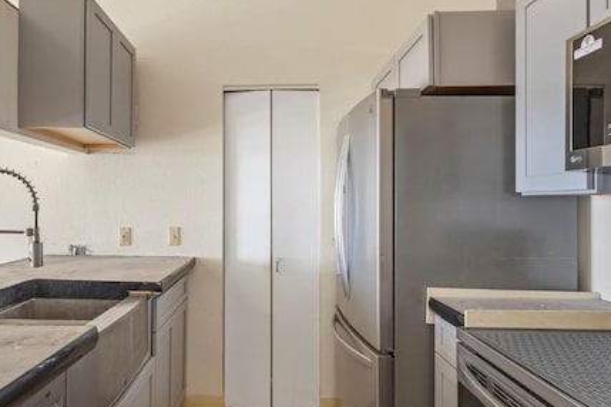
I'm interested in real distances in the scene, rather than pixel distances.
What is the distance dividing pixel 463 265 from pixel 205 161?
5.35 feet

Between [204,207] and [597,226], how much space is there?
6.44 feet

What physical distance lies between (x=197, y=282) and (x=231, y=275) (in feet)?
0.72

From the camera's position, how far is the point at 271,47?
2.78 metres

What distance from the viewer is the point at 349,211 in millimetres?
2043

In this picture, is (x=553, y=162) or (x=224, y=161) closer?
(x=553, y=162)

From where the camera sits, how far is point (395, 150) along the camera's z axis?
178 cm

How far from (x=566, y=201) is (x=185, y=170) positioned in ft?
6.48

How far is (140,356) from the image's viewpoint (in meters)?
1.67

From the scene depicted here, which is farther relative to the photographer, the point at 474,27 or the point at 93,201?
the point at 93,201

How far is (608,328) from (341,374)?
3.98 ft

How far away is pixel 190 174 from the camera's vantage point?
274cm

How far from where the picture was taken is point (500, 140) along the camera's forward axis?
183cm

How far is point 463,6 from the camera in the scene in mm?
2822

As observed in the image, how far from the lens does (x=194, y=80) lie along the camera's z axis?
9.03 feet

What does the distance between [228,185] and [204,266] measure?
54 centimetres

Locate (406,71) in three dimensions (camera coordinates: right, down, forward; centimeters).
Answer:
(49, -65, 228)

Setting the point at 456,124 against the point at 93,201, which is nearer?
the point at 456,124

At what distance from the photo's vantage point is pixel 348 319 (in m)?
2.19

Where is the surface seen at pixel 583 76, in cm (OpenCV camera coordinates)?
(75, -35, 133)

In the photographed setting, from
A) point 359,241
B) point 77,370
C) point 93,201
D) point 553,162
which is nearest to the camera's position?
point 77,370

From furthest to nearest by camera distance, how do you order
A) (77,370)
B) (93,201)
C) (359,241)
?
(93,201) > (359,241) > (77,370)

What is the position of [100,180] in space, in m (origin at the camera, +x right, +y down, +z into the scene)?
(-1.30, -0.15, 2.66)
